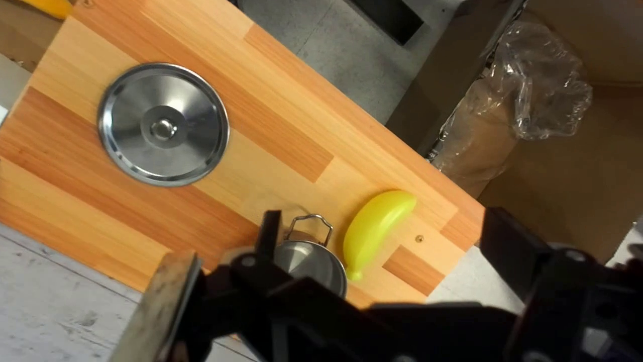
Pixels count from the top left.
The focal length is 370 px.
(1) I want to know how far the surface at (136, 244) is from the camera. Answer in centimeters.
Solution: 31.8 centimeters.
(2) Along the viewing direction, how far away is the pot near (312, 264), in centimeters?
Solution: 33.9 centimeters.
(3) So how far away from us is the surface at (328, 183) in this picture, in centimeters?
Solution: 32.9 centimeters.
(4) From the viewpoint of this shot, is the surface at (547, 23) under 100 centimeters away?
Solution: Yes.
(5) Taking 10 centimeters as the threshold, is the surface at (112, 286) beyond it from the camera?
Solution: Yes.
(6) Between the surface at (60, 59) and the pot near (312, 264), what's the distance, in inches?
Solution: 10.2 inches.
